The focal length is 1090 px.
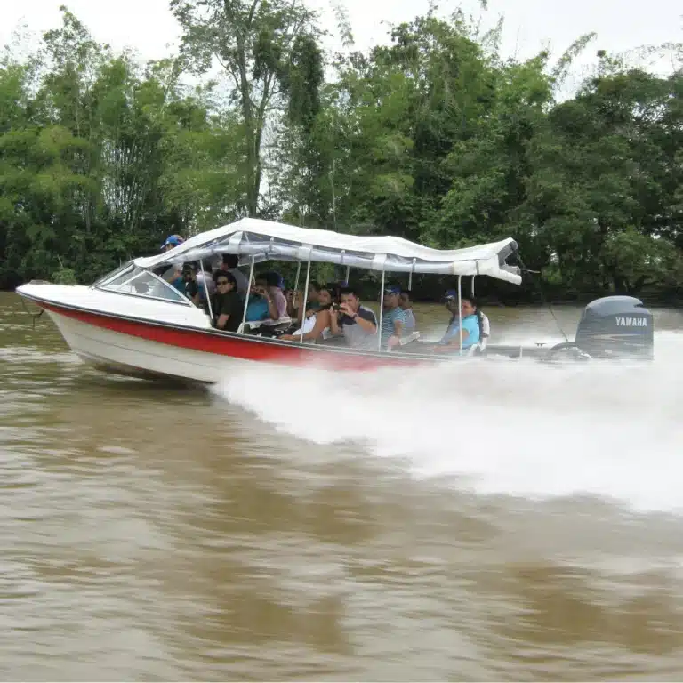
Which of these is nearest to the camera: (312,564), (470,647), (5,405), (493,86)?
(470,647)

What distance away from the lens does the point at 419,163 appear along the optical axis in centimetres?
4609

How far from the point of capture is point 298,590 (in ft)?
18.6

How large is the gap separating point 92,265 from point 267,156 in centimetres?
1134

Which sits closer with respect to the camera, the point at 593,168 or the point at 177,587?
the point at 177,587

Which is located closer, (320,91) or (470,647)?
(470,647)

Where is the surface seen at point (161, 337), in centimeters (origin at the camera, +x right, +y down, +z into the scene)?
(-204, -5, 1236)

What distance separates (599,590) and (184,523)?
8.83 feet

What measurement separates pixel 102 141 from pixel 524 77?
1947 cm

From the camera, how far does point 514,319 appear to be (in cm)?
3225

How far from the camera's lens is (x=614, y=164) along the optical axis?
4041 cm

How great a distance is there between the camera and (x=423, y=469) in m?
8.90

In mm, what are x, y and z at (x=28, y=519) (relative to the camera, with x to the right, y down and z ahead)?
(-1997, 1136, 6941)

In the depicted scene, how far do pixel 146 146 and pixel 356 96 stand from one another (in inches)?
441

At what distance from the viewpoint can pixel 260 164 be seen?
4303 cm

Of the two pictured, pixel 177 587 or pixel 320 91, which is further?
pixel 320 91

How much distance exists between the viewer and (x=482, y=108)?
47.2 metres

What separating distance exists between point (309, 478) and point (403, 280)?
7350 millimetres

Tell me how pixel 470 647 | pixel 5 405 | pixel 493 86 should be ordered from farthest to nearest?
pixel 493 86 > pixel 5 405 > pixel 470 647

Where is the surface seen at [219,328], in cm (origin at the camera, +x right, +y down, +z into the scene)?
(-141, -15, 1258)

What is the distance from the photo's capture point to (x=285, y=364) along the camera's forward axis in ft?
39.6

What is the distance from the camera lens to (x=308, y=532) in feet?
22.5

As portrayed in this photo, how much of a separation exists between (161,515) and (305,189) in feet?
121
